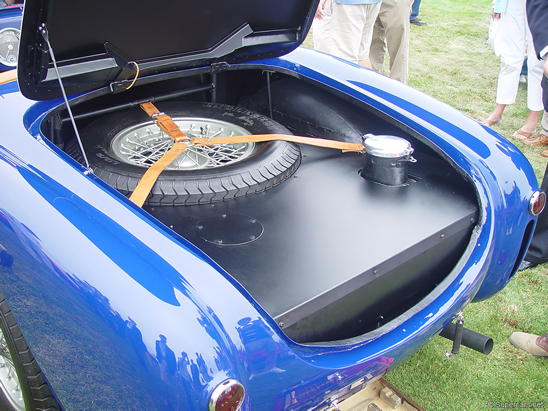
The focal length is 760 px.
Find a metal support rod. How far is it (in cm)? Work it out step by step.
Location: (140, 101)
Opposite edges: (62, 120), (211, 86)
Apparent size = √((211 - 62)² + (120 - 86)²) = 153 px
Physical size ≈ 47.9 cm
Depth = focal length × physical size / apparent size = 760 × 47.9 / 153 = 237.9 cm
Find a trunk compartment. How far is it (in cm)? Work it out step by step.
Location: (318, 210)
Opposite edges: (85, 98), (443, 276)
Apparent size = √((443 - 85)² + (276 - 98)²) = 400 px
Physical size ≈ 102.1 cm
Depth = focal length × physical size / apparent size = 760 × 102.1 / 400 = 194.0 cm
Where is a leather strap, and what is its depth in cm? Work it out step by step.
Location: (211, 141)
Opposite edges: (151, 165), (361, 144)
Apparent size = √((361 - 151)² + (165 - 144)²) = 211 px
Physical size ≈ 60.2 cm
Depth = focal length × physical size / apparent size = 760 × 60.2 / 211 = 216.8 cm
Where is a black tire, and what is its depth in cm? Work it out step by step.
Location: (191, 181)
Opposite edges: (67, 151), (298, 161)
Apparent size = √((298 - 67)² + (161 - 151)²) = 231 px
Physical size ≈ 62.8 cm
Depth = focal length × physical size / apparent size = 760 × 62.8 / 231 = 206.6 cm
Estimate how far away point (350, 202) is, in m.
2.017
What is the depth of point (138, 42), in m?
2.083
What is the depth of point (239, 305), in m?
1.530
